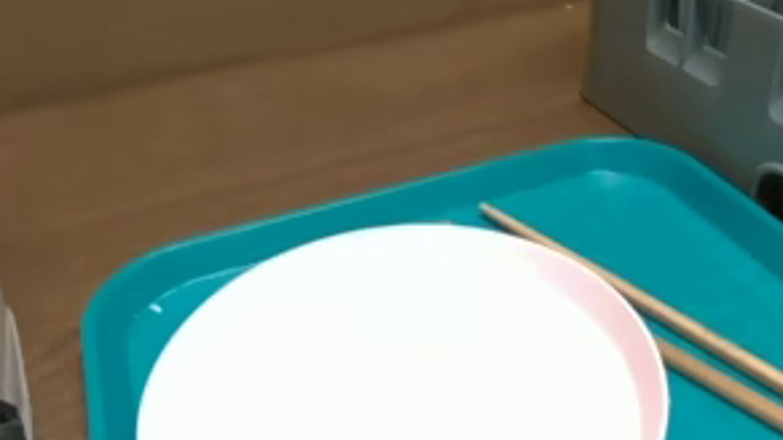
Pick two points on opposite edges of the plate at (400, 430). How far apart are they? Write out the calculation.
True size ≈ 18.0 cm
Edges: (138, 422), (666, 422)
Size in pixels = 666 − 138 = 528 px
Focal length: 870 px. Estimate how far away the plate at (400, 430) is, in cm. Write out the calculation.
Depth = focal length × true size ÷ size in pixels = 870 × 18.0 ÷ 528 = 29.7 cm
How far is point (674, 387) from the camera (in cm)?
33.4
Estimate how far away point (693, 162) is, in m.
0.446
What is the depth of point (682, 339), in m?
0.357
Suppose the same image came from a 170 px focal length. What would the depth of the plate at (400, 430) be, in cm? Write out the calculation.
Depth = focal length × true size ÷ size in pixels = 170 × 18.0 ÷ 528 = 5.8 cm
